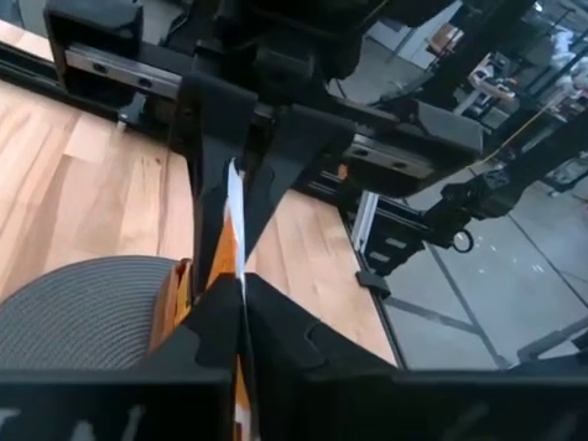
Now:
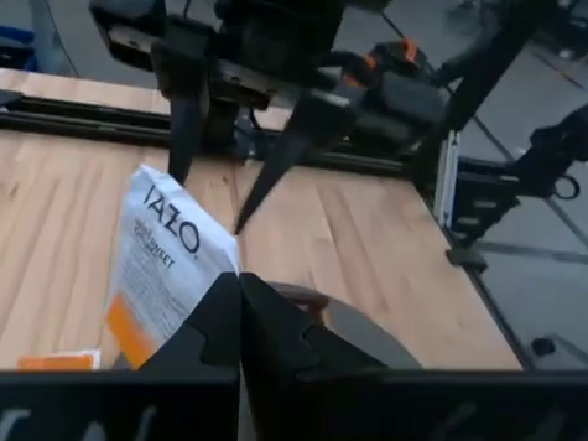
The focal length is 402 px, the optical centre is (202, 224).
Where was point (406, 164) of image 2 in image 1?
[334, 189]
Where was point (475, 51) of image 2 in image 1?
[409, 91]
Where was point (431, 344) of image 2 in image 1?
hidden
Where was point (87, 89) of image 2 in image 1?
[32, 41]
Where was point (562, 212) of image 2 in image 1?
[453, 283]
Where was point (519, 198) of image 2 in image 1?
[424, 244]
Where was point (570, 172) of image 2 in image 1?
[467, 228]
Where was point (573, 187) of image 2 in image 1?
[468, 242]
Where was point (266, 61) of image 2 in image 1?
moved
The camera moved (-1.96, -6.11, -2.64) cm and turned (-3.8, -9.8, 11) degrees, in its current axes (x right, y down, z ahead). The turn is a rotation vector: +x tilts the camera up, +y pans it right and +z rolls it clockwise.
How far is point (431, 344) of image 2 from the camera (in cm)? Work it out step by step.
In image 1: hidden, so can't triangulate
Estimated depth ≈ 47.5 cm
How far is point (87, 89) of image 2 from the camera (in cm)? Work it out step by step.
In image 1: (32, 41)
Lens distortion: small
Without the rotation = (32, 41) rotated by (3.8, 9.8, -11) degrees = (72, 49)
Shift in y = 49 - 89 = -40 px
Pixels from centre = 49 - 224 = -175 px
Depth = (focal length × move down - pixels from centre × move ahead) / shift = (402 × (-6.11) - (-175) × (-2.64)) / (-40) = (-2456.22 - 462) / (-40) = -2918.22 / (-40) = 73.0 cm
